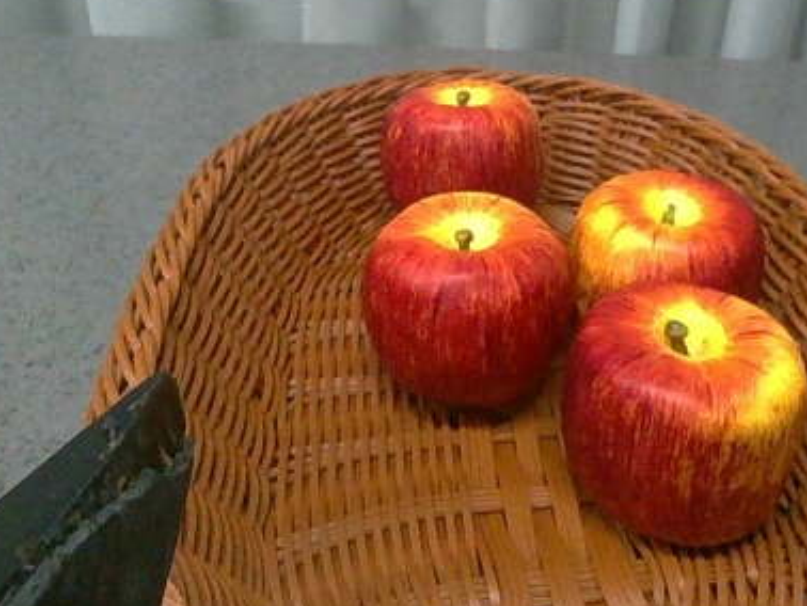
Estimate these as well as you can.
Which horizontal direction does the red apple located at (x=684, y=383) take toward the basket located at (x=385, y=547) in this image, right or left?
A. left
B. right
A
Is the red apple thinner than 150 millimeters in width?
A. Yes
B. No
A
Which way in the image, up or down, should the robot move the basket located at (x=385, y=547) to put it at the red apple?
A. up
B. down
A
